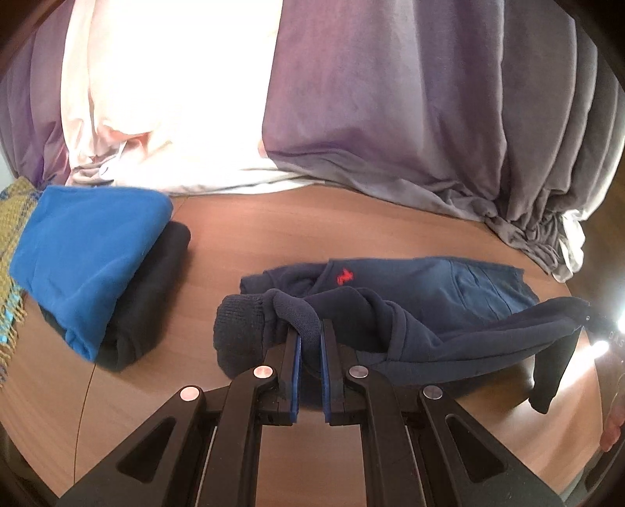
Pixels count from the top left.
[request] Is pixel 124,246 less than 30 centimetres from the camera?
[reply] yes
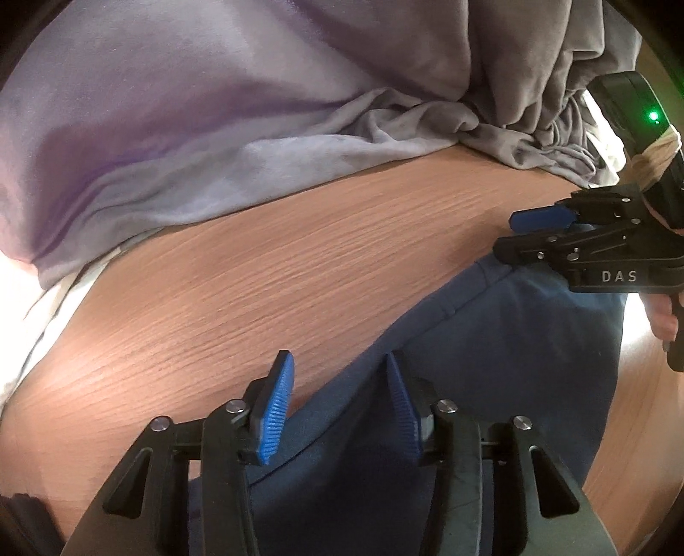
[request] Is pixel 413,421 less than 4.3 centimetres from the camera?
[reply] no
